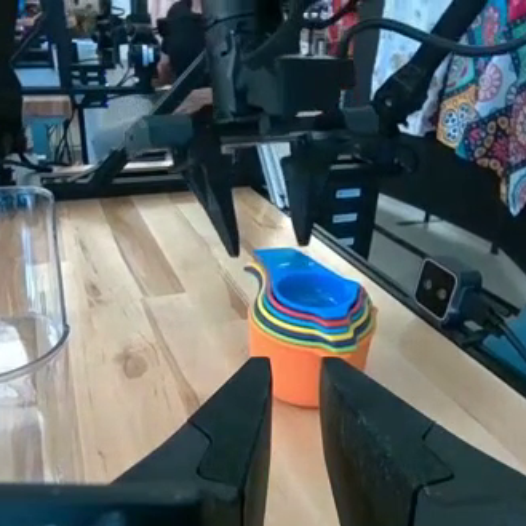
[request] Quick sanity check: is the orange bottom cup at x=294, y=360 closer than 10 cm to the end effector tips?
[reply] nope
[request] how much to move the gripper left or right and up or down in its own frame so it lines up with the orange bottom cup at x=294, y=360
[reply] right 1.4 cm, then down 9.4 cm
